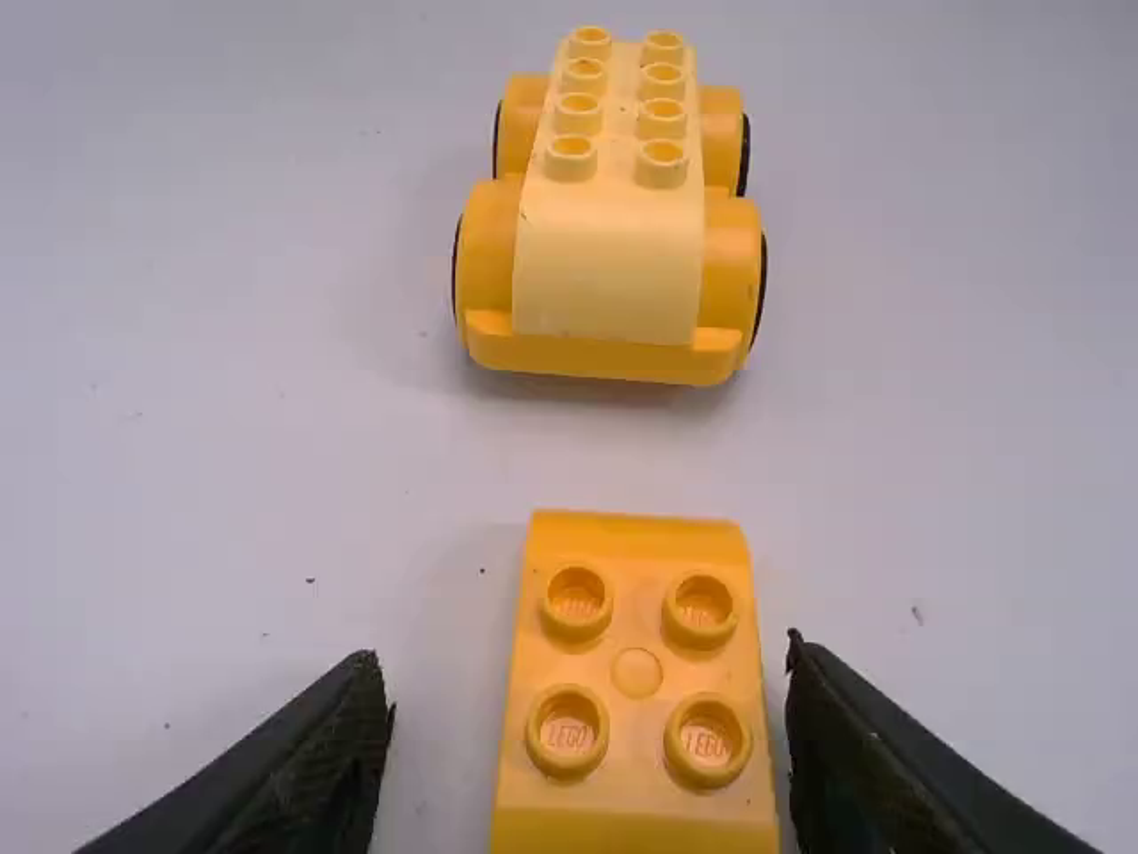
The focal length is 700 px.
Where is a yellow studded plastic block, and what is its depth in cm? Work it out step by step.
Pixel: (637, 673)
Endpoints: (509, 683), (761, 683)
Size in pixels = 761 - 509 = 252 px
Actual size ≈ 3.1 cm
Distance = focal length × actual size / size in pixels = 700 × 3.1 / 252 = 8.6 cm
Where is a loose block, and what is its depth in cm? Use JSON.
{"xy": [637, 767], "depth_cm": 7.9}
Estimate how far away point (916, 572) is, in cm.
11.8
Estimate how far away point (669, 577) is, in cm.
9.3
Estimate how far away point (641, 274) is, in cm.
11.8
